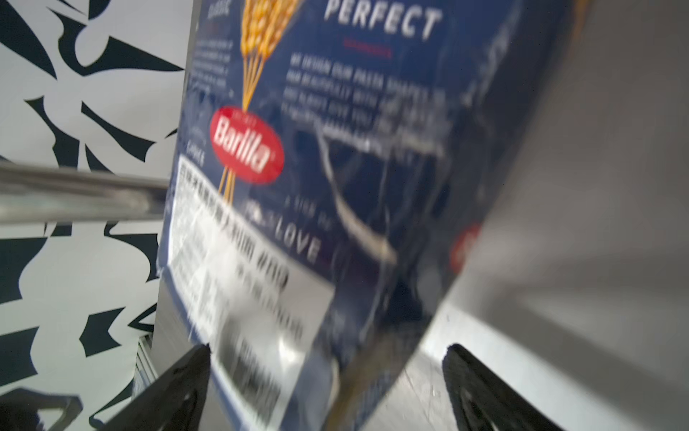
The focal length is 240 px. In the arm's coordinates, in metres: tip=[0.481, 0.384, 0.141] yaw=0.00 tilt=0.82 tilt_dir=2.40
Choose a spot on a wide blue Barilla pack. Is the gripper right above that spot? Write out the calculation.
Wide blue Barilla pack: pixel (336, 148)
Going straight down, the gripper lands at: (334, 354)
Gap right in the picture ≈ 0.025 m
Gap up in the picture ≈ 0.064 m
Picture right, in the arm's axes = (cos(yaw), sin(yaw)) = (cos(0.00), sin(0.00)) = (1.000, 0.000)
Picture up, in the arm's axes = (-sin(yaw), cos(yaw)) = (0.000, 1.000)
Move = gap right × picture right + gap up × picture up = 0.025 × (1.000, 0.000) + 0.064 × (0.000, 1.000) = (0.025, 0.064) m
New position = tip + move = (0.481, 0.384) + (0.025, 0.064) = (0.506, 0.448) m
Length of the move = √(0.025² + 0.064²) = 0.069 m
Lined up (within 0.02 m)? 0.069 ≥ 0.02, so no
